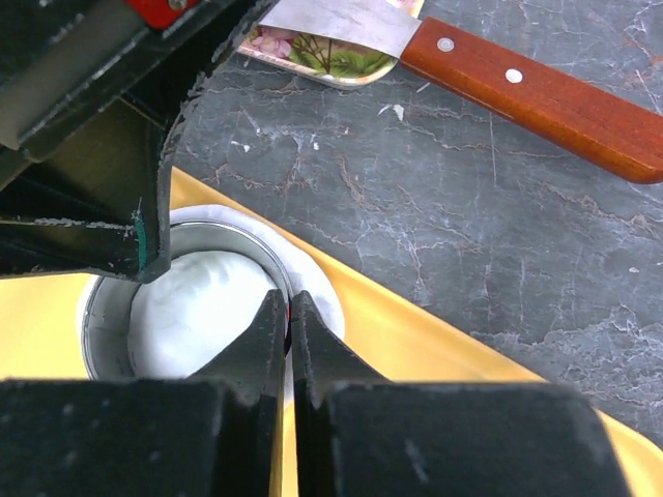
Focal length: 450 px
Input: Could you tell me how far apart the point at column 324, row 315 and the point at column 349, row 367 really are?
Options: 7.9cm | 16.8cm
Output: 7.9cm
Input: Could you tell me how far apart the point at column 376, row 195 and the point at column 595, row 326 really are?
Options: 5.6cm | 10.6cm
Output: 10.6cm
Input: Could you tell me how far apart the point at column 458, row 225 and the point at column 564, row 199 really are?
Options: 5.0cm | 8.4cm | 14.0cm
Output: 5.0cm
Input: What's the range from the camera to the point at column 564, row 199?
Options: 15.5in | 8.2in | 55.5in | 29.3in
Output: 8.2in
